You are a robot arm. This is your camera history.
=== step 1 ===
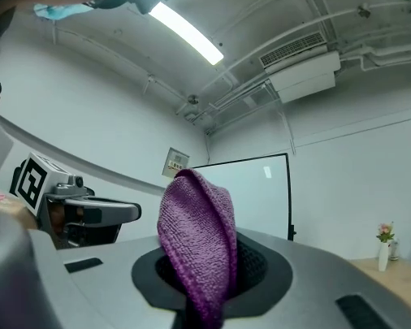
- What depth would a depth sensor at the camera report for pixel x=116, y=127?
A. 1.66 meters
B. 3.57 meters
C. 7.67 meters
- A. 1.66 meters
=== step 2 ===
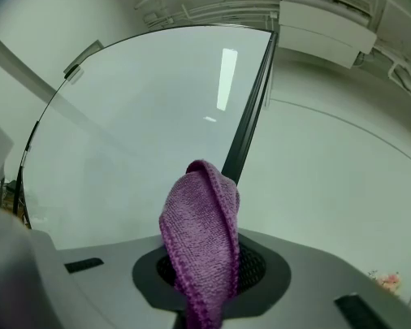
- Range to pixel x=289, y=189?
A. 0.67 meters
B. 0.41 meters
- A. 0.67 meters
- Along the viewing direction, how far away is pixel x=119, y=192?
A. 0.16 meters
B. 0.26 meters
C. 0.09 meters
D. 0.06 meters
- A. 0.16 meters
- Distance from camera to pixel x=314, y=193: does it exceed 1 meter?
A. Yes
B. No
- B. No
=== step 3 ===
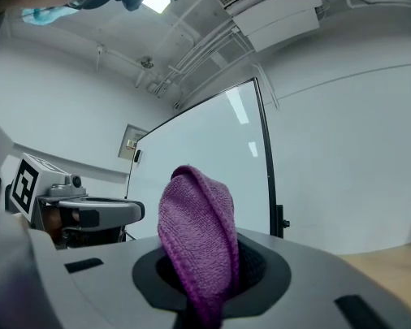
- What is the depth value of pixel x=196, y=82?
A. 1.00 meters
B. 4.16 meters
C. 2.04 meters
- C. 2.04 meters
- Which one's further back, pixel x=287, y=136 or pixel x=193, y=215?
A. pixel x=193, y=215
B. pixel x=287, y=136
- B. pixel x=287, y=136
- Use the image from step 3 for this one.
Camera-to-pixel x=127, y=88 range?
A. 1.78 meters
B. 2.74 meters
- A. 1.78 meters
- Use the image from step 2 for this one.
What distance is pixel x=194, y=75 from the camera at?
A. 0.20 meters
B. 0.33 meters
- A. 0.20 meters
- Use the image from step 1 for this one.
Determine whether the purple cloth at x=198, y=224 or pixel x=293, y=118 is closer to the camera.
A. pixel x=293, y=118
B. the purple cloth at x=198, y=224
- B. the purple cloth at x=198, y=224
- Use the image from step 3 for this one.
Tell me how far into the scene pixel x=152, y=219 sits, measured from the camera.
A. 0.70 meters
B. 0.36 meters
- A. 0.70 meters
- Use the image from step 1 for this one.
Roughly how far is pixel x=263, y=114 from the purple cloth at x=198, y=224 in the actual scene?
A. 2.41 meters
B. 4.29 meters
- A. 2.41 meters
